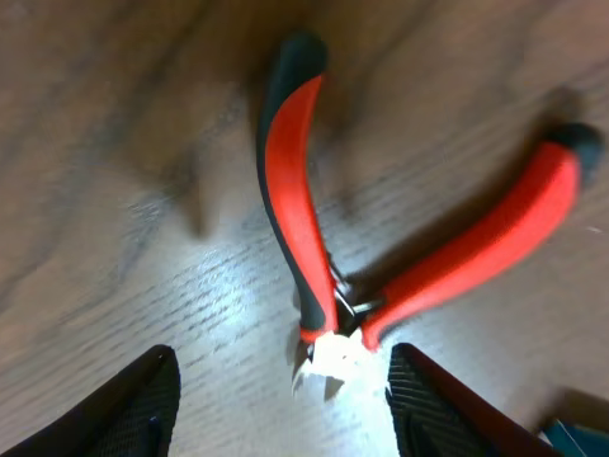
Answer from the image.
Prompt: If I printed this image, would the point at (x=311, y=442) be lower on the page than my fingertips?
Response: yes

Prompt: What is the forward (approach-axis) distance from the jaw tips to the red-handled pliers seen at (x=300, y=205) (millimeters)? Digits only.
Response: 21

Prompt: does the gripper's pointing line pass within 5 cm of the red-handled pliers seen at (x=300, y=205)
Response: yes

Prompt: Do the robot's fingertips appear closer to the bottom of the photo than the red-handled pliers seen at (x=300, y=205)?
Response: yes

